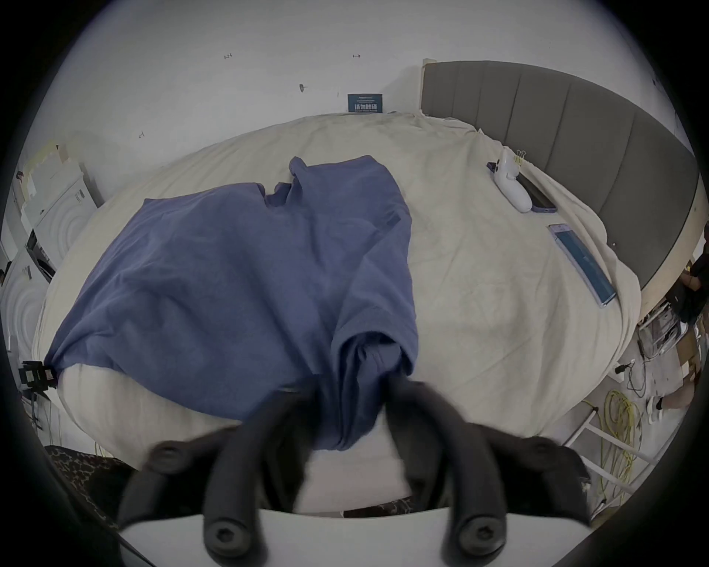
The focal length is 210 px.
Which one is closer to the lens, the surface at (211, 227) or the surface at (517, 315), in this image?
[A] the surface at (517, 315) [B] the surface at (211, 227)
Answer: A
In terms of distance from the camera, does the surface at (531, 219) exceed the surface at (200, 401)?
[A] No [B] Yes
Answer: B
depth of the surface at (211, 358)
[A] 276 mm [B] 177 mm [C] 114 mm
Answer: B
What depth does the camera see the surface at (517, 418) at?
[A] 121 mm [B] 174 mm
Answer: A
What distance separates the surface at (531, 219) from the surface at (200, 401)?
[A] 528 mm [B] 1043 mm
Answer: A
